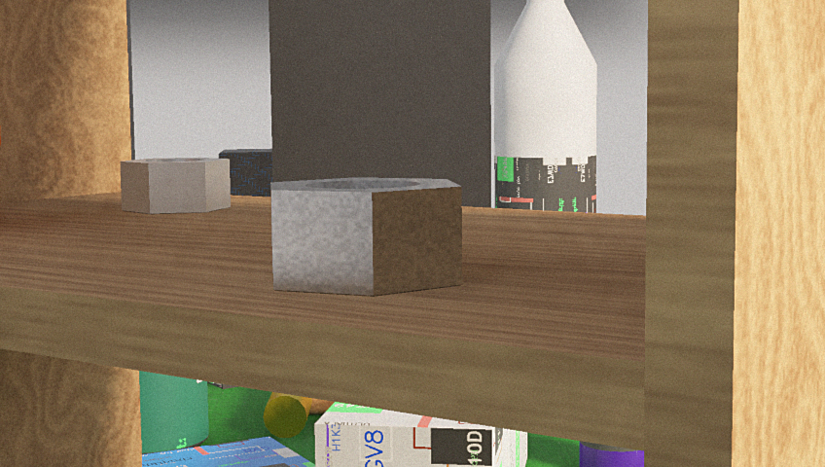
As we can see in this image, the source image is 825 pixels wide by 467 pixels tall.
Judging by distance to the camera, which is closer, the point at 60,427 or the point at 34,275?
the point at 34,275

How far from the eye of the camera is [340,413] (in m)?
0.563

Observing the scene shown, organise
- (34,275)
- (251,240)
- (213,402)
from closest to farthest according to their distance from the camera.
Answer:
(34,275) → (251,240) → (213,402)

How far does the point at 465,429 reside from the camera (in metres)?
0.538

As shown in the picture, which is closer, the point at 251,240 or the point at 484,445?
the point at 251,240

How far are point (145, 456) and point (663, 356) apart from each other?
51.8 cm

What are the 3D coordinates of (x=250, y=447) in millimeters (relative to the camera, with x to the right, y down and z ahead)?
(-85, 113, 681)

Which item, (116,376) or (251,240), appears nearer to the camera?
(251,240)

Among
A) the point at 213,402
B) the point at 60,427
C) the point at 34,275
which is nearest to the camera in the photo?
the point at 34,275

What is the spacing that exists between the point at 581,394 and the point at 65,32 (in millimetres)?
362

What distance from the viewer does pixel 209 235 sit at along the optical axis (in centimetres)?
36.2

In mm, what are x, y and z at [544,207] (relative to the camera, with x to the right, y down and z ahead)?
(111, -22, 1083)

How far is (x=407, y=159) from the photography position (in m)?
3.222

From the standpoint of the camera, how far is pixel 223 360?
23.7cm

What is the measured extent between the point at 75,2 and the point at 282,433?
1.191 feet

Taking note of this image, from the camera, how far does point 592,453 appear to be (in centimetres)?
71.1

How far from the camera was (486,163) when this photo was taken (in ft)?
10.625

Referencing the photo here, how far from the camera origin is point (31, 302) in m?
0.266

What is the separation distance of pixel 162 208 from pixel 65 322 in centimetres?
17.1

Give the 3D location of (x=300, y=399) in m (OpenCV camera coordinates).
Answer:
(-0.069, 0.102, 0.798)

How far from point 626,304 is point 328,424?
323mm

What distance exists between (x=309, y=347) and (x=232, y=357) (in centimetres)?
1.9

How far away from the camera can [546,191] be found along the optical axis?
42.59 inches
